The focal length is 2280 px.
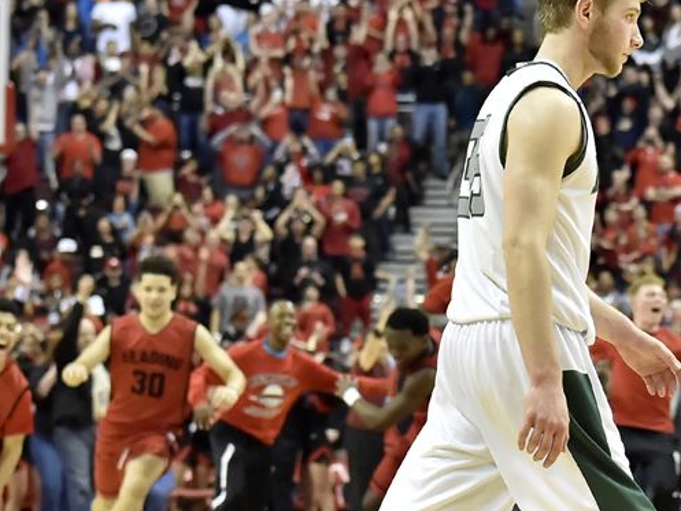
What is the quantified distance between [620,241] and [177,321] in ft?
41.7

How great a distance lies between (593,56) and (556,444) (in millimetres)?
1262

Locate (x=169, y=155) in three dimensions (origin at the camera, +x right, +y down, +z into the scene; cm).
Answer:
(-205, -120, 2771)

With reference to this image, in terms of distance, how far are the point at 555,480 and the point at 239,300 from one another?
17303mm

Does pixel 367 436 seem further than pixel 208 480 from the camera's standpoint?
No

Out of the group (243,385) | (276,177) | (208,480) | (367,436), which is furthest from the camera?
(276,177)

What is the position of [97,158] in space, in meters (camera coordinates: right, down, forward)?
(-2.86, -1.15, 27.34)

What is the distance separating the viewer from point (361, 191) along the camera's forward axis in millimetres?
27554

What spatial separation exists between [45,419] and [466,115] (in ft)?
35.8

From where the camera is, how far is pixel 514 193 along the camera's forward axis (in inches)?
245

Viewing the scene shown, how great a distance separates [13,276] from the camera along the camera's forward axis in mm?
25020

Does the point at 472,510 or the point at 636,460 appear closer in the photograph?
the point at 472,510

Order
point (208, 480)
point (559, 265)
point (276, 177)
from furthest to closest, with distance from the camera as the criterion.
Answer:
point (276, 177) → point (208, 480) → point (559, 265)

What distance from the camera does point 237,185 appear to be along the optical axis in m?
28.0

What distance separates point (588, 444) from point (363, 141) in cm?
2356

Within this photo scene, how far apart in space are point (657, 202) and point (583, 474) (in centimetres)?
2114

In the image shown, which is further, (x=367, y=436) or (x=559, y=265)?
(x=367, y=436)

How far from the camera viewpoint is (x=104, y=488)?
14511mm

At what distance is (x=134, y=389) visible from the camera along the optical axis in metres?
14.2

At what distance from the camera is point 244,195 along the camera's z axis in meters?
28.0

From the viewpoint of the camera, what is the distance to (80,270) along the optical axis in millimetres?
25179

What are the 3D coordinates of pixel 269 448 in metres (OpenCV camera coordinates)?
(-0.47, 1.28, 15.19)

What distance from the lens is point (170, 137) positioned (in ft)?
90.8
